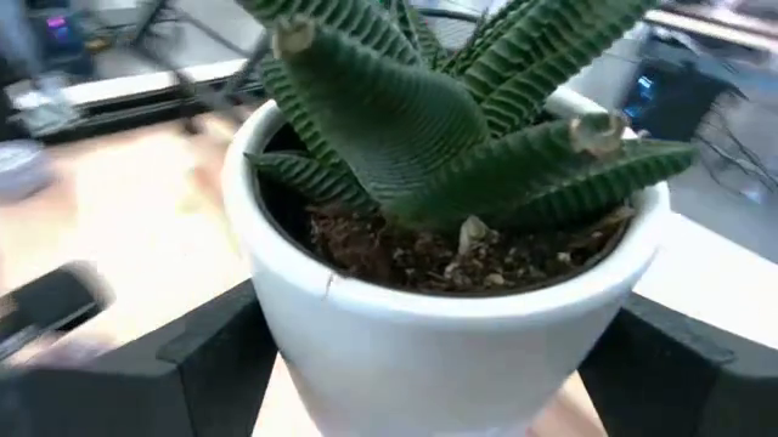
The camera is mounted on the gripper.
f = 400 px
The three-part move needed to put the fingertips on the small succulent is 7 millimetres to the left, 49 millimetres up and 33 millimetres back.
